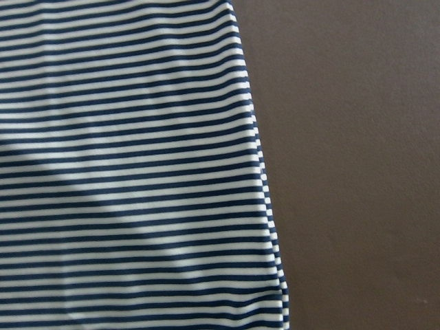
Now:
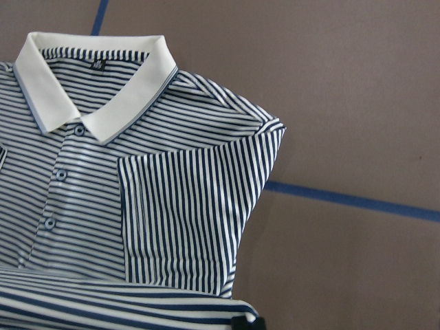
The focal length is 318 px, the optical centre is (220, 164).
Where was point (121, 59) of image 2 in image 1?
out of view
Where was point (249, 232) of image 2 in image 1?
out of view
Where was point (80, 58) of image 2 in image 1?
out of view
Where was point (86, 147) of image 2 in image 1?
out of view
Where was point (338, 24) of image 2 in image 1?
out of view
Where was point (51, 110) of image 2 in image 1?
out of view
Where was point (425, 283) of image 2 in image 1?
out of view
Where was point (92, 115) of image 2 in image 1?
out of view
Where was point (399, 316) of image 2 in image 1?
out of view
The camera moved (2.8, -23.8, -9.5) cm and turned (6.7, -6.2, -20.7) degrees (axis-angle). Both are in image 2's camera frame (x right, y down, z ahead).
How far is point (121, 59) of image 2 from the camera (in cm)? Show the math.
Same point in image 1: out of view, so can't triangulate
Depth ~ 35.1 cm
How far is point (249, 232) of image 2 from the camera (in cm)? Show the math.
Same point in image 1: out of view, so can't triangulate
Depth ~ 30.3 cm
